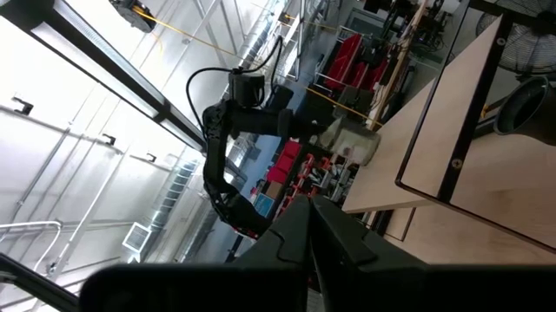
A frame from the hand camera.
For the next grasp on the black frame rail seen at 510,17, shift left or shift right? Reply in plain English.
Looks like right.
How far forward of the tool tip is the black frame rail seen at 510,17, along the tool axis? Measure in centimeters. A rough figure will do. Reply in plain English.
About 20 centimetres, forward only.
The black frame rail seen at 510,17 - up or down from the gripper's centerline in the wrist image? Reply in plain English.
Up, in its own frame.
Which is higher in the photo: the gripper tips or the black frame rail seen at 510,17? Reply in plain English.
The black frame rail seen at 510,17 is higher in the photo.
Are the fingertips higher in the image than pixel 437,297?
Yes.
